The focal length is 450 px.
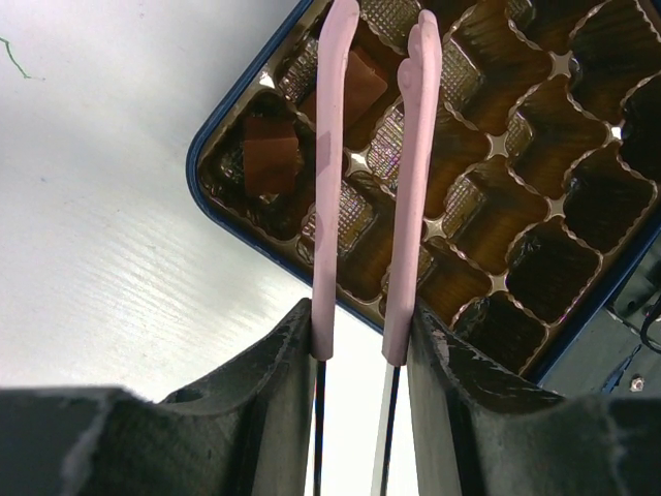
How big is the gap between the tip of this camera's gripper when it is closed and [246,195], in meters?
0.06

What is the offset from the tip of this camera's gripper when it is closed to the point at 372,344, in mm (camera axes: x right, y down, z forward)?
(13, 34, 94)

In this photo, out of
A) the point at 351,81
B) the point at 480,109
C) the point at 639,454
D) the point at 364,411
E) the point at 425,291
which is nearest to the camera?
the point at 639,454

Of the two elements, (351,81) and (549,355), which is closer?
(351,81)

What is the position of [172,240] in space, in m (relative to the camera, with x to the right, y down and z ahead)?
(-0.070, -0.003, 0.207)

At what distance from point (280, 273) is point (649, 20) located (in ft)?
0.65

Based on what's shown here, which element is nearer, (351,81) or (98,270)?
(351,81)

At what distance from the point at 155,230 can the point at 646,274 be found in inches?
11.25

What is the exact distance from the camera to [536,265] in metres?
0.23

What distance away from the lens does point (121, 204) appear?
19.9 cm

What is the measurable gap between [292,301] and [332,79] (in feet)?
0.43

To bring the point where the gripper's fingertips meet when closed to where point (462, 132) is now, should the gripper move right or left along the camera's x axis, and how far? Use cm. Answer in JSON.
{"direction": "right", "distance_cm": 4.5}

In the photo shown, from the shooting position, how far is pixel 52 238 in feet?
0.64

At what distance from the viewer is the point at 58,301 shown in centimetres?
20.3

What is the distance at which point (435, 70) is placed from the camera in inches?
4.62

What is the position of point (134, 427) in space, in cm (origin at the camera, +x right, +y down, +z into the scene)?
(-1.6, 1.4, 3.7)

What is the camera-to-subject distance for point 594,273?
0.20 meters

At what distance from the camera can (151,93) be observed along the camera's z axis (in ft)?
0.63

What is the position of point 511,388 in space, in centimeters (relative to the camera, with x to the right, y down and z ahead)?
(3.1, 2.4, 7.5)

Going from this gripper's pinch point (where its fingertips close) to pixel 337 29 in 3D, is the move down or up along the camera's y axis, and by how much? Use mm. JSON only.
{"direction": "up", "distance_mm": 76}

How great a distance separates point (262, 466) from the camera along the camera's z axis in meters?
0.07

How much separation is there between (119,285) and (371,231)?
0.12m

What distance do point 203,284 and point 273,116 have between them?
0.294 ft

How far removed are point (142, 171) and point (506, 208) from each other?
0.17 metres

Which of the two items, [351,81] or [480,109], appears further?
[480,109]

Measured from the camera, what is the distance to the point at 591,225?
0.713ft

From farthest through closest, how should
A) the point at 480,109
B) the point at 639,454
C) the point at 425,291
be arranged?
the point at 425,291
the point at 480,109
the point at 639,454
